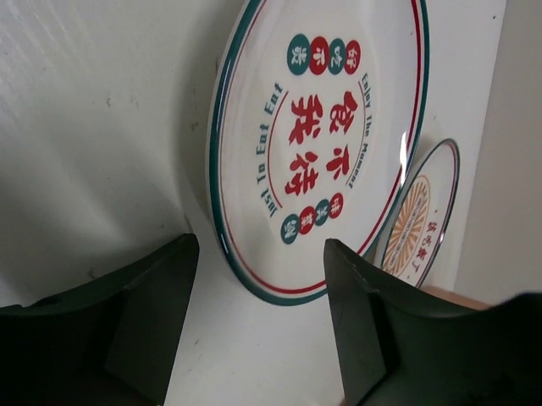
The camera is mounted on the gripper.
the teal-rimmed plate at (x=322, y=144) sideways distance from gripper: right: 1.4 in
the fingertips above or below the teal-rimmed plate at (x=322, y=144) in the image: below
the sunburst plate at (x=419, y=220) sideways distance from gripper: right: 7.1 in
